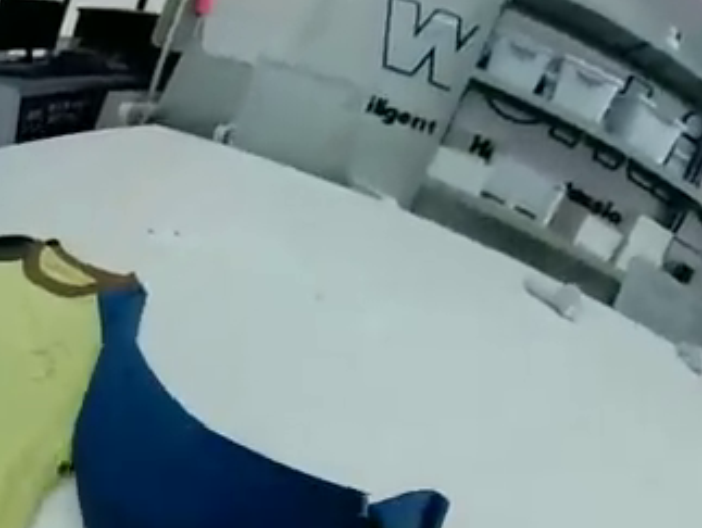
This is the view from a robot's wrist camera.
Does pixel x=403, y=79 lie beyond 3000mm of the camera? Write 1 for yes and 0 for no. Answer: 0
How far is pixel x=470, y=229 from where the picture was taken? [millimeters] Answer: 2520mm
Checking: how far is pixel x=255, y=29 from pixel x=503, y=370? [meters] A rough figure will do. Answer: 2.49m
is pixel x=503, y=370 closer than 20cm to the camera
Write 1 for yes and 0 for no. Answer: 0
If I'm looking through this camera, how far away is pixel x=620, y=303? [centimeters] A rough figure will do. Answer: 101cm
